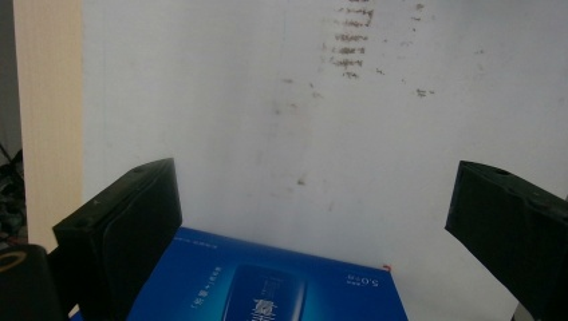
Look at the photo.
Checking: how far is the surface at column 548, row 159 from my camera right now? -> about 27 cm
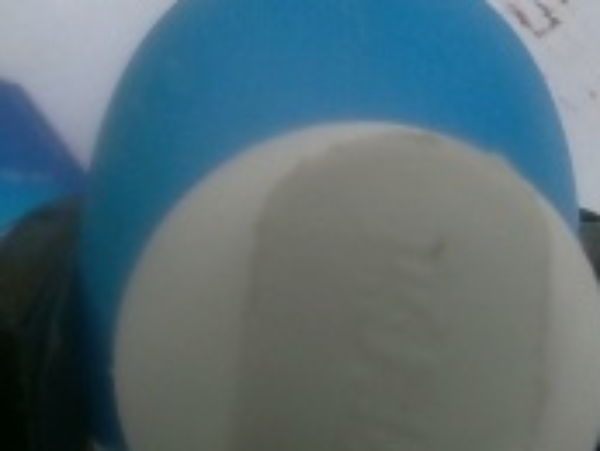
Checking: how far is the bottle at column 331, row 327 from my camera right now? -> about 7 cm
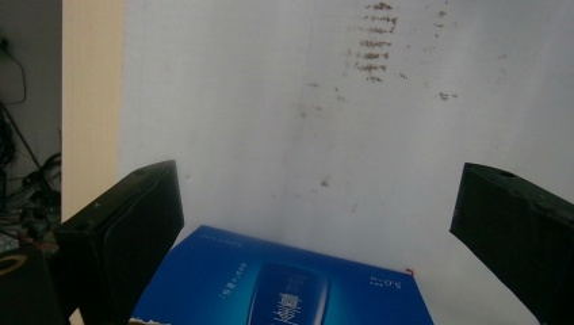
Checking: how far is the printed blue box at column 284, row 285 from my camera right now? -> about 26 cm
